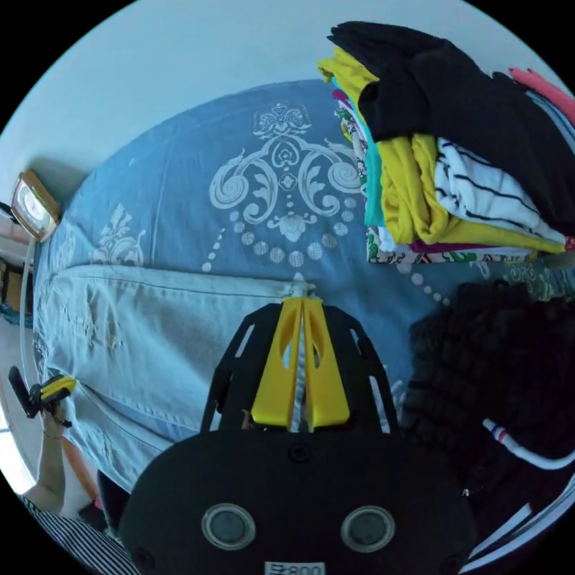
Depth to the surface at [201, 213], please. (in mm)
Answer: about 291 mm
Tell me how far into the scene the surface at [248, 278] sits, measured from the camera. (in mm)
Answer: about 256 mm
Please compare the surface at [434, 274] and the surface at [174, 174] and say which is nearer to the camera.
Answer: the surface at [434, 274]
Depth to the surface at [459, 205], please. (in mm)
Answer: about 101 mm
